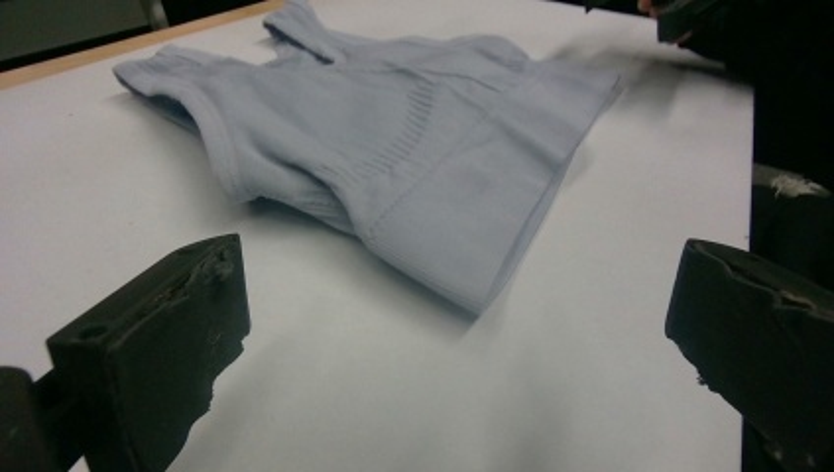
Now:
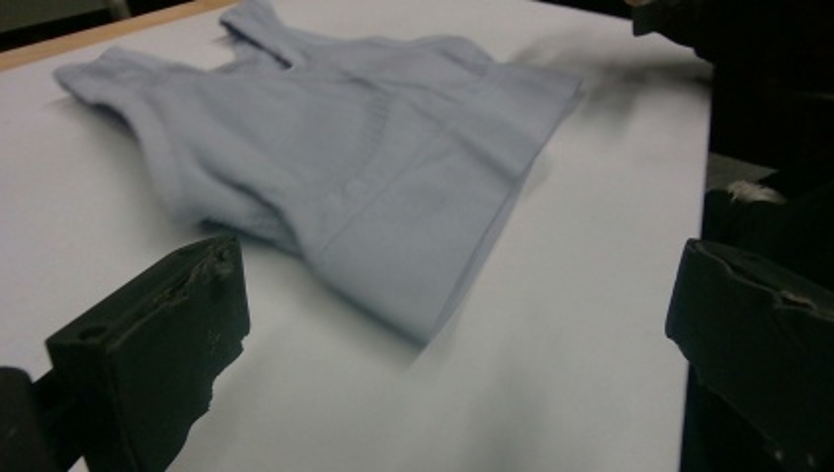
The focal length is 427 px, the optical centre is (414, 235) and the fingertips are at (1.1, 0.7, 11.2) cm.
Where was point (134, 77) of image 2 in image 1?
[189, 70]
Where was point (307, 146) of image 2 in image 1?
[355, 131]
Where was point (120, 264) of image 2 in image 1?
[177, 239]
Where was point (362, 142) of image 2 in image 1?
[408, 127]
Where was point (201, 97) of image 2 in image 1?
[253, 86]
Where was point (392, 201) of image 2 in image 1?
[439, 182]
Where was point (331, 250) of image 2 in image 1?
[382, 225]
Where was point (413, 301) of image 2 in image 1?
[464, 275]
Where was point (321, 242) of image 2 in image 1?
[372, 218]
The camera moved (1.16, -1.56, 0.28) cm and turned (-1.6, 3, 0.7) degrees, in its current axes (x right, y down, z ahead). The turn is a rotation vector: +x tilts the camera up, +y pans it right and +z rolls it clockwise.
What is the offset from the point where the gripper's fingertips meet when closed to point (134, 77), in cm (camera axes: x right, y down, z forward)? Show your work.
Same point in image 1: (189, 70)
Lens distortion: small
Without the rotation = (189, 70) rotated by (1.6, -3, -0.7) degrees = (155, 54)
Shift in y = 54 - 77 = -23 px
Pixels from centre = 54 - 235 = -181 px
Depth = (focal length * move down - pixels from centre * move ahead) / shift = (427 * (-1.56) - (-181) * 0.28) / (-23) = (-666.12 - (-50.68)) / (-23) = -615.44 / (-23) = 26.8 cm
Right of the camera ~ -17.8 cm
Down from the camera ~ -10.0 cm
From the fingertips = (right, down, depth) - fingertips = (-17.8, -10.0, 26.8) - (1.1, 0.7, 11.2) = (-18.9, -10.7, 15.6) cm
Would closing now pinch that exact spot? no
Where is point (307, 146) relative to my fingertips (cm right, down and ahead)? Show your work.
Same point in image 1: (355, 131)
Lens distortion: small
Without the rotation = (355, 131) rotated by (1.6, -3, -0.7) degrees = (330, 118)
Shift in y = 118 - 146 = -28 px
Pixels from centre = 118 - 235 = -117 px
Depth = (focal length * move down - pixels from centre * move ahead) / shift = (427 * (-1.56) - (-117) * 0.28) / (-28) = (-666.12 - (-32.76)) / (-28) = -633.36 / (-28) = 22.6 cm
Right of the camera = (x - centre x) * depth / focal length = (307 - 414) * 22.6 / 427 = -5.7 cm
Down from the camera = (y - centre y) * depth / focal length = (146 - 235) * 22.6 / 427 = -4.7 cm
From the fingertips = (right, down, depth) - fingertips = (-5.7, -4.7, 22.6) - (1.1, 0.7, 11.2) = (-6.8, -5.4, 11.4) cm
Would closing now pinch that exact spot? no
